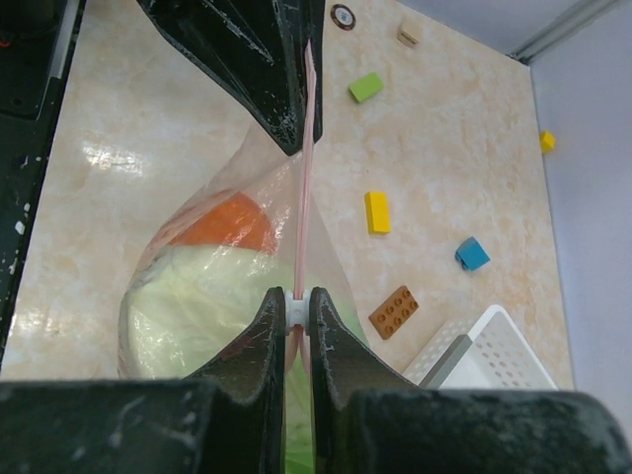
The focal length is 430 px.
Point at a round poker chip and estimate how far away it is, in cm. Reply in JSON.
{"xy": [346, 25], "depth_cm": 58.5}
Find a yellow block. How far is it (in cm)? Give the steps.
Position in the image: (375, 197)
Edge pixels: (375, 192), (380, 232)
Size in pixels = √((380 − 375)² + (232 − 192)²) = 40 px
Real size ≈ 5.0 cm
Depth = focal length × real size ÷ size in pixels = 430 × 5.0 ÷ 40 = 53.8 cm
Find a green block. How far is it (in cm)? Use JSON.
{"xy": [366, 86], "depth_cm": 55.6}
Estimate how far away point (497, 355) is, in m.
0.510
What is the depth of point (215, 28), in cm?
16.3
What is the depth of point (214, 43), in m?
0.168
